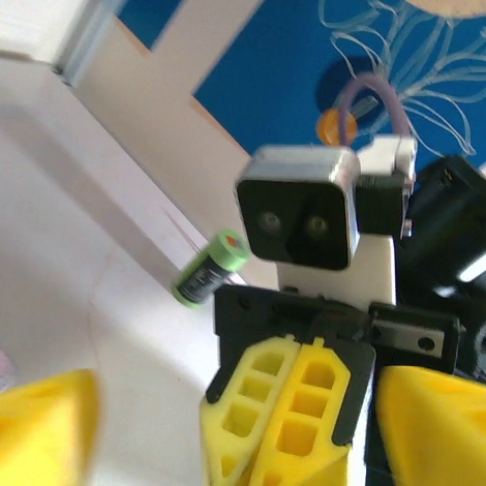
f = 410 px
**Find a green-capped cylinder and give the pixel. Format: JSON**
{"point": [211, 267]}

